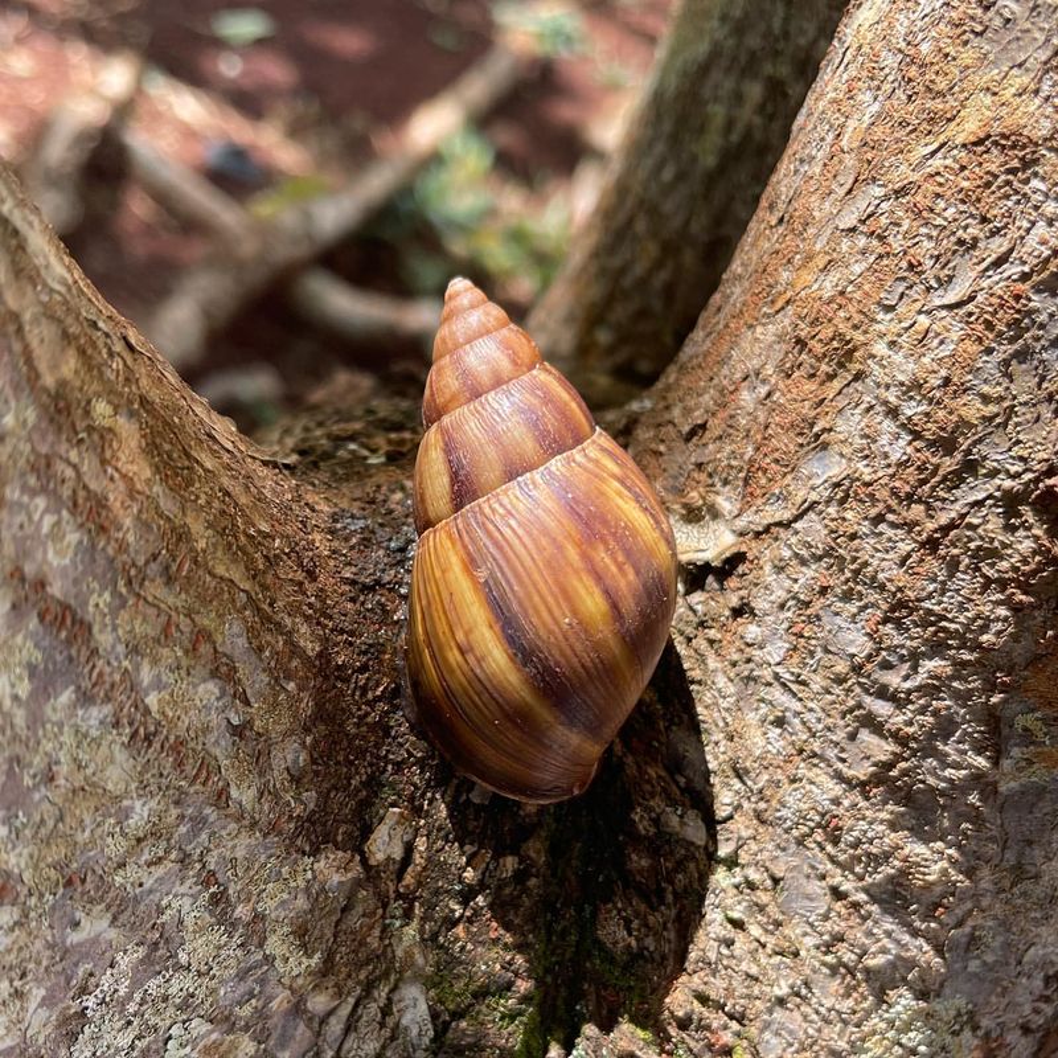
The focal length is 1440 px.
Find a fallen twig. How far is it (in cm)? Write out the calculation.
Location: (320, 214)
Endpoints: (156, 344), (524, 58)
Size in pixels = √((524 − 156)² + (344 − 58)²) = 466 px
True size ≈ 14.3 cm
Distance = focal length × true size ÷ size in pixels = 1440 × 14.3 ÷ 466 = 44.2 cm
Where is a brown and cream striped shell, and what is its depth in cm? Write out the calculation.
Location: (525, 565)
Endpoints: (470, 283), (553, 799)
Size in pixels = √((553 − 470)² + (799 − 283)²) = 523 px
True size ≈ 7.9 cm
Distance = focal length × true size ÷ size in pixels = 1440 × 7.9 ÷ 523 = 21.8 cm
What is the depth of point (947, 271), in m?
0.20
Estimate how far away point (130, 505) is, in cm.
19.2
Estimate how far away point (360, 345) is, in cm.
44.9
